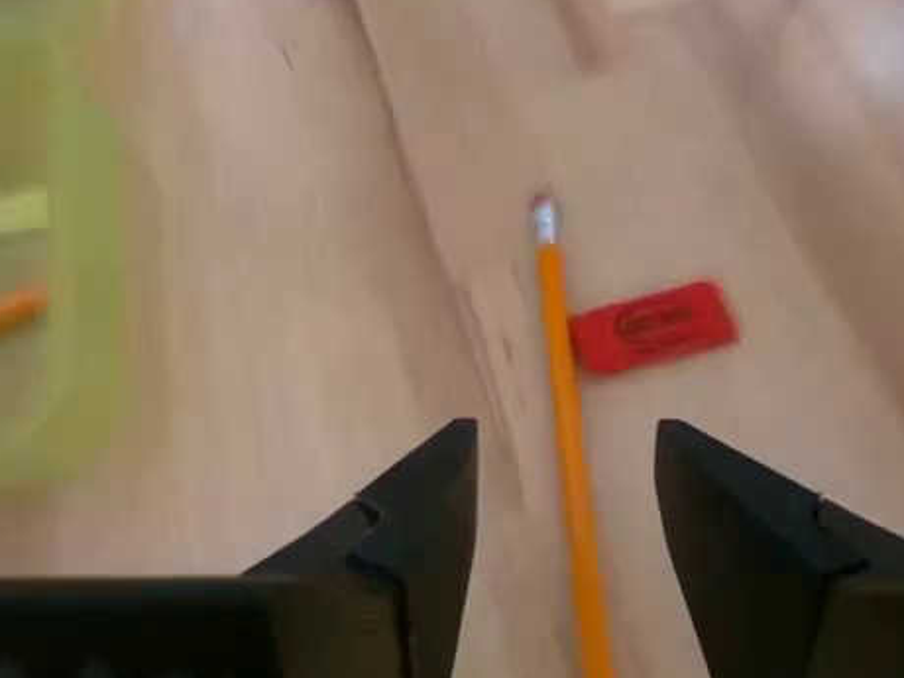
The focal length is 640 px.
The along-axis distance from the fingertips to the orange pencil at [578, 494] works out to 4.7 centimetres.
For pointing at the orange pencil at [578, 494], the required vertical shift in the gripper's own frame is down.
